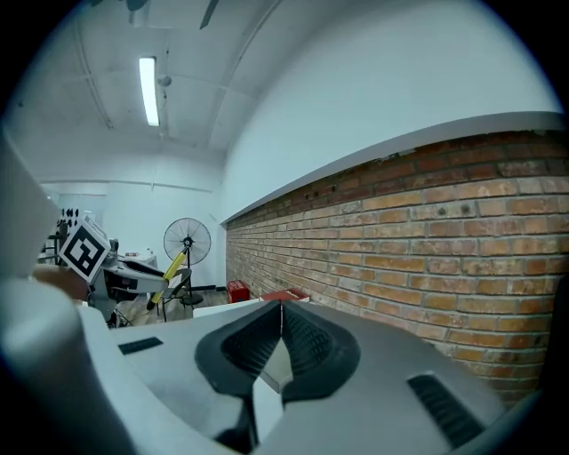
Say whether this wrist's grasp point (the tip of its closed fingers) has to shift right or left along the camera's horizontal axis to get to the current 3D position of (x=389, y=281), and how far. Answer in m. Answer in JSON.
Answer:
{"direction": "right", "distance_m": 0.395}

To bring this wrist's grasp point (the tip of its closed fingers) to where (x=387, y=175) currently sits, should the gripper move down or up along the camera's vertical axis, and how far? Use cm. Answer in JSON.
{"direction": "up", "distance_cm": 26.3}

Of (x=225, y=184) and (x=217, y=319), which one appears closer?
(x=217, y=319)

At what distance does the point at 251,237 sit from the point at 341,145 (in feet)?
4.12

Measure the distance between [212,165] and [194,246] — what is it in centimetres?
177.2

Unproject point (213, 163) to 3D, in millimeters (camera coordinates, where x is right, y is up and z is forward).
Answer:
(-1559, 1448, 2577)

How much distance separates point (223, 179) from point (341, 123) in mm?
2561

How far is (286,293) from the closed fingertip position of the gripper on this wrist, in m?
0.71

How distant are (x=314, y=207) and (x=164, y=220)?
8.889ft

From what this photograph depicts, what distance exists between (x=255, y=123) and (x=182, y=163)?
200.6cm

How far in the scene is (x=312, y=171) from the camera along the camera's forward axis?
0.58m

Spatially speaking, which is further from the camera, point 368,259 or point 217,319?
point 368,259

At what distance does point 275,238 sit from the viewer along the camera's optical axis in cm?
106.3

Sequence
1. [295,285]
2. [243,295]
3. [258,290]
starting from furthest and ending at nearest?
[243,295] > [258,290] > [295,285]

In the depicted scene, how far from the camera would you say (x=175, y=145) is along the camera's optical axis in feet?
6.94

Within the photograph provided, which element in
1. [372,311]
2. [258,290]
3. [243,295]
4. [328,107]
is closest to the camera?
[372,311]

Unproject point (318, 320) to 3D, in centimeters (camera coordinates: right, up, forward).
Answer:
(2.2, -5.9, 7.6)

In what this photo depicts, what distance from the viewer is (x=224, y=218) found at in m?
2.10

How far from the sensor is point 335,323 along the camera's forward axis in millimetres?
70

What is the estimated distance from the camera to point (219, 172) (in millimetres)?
2637

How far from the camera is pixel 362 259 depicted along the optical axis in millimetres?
505

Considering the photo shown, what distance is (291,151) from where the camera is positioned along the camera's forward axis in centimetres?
71.3

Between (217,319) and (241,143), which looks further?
(241,143)

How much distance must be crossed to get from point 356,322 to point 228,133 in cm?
308.7

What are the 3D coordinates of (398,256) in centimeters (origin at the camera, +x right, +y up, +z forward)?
(40.6, -9.8, 39.0)

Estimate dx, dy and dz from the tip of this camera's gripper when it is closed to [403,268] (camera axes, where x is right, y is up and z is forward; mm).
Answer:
(423, -88, 265)

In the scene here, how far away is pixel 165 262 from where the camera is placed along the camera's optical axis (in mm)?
1950
